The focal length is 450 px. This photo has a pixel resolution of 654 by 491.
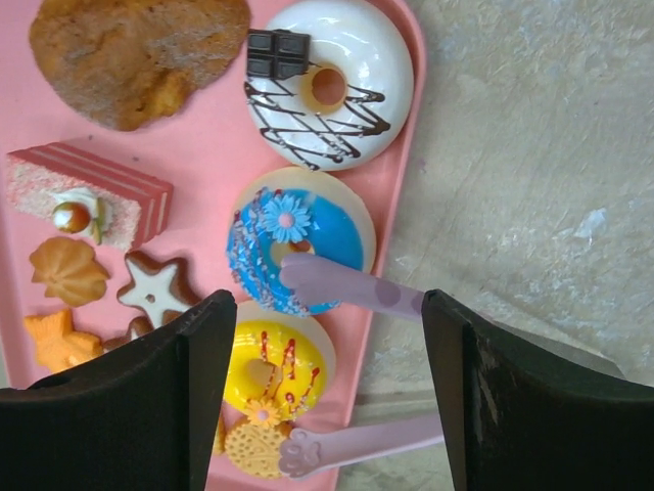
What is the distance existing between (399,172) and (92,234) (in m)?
0.139

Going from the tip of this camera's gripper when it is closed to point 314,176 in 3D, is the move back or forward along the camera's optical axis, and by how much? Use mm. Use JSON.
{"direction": "forward", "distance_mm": 38}

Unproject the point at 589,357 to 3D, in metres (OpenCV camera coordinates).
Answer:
(0.131, 0.056, 0.217)

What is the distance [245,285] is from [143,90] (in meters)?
0.095

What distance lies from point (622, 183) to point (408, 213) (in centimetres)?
9.3

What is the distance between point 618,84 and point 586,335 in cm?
11.8

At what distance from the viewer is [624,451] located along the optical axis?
52 mm

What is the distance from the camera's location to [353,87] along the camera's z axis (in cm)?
16.4

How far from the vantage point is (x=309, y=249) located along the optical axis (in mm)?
187

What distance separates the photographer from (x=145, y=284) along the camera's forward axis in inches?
9.35

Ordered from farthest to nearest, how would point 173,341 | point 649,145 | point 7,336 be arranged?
point 7,336
point 649,145
point 173,341

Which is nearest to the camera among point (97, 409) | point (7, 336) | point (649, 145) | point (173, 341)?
point (97, 409)

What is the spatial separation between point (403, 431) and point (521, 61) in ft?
0.646

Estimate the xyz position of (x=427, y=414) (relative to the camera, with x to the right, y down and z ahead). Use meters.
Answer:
(0.058, 0.097, 0.252)

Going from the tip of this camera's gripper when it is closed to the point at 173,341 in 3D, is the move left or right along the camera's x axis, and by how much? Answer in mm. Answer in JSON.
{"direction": "left", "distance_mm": 34}

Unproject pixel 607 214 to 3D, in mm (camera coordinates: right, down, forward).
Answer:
(125, -14, 195)

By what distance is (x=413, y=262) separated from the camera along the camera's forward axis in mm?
220

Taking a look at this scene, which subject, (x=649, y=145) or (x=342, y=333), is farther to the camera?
(x=342, y=333)

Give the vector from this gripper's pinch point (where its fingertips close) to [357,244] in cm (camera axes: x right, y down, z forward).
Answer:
(1.2, -1.8, 3.9)

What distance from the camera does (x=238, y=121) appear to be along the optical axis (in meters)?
0.206

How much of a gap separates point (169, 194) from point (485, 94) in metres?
0.155

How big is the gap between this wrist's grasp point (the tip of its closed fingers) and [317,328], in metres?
0.078

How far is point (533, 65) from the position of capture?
179 millimetres

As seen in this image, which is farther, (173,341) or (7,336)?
(7,336)

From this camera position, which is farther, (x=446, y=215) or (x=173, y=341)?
(x=446, y=215)

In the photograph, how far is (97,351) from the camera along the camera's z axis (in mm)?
264

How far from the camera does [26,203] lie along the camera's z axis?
204 millimetres
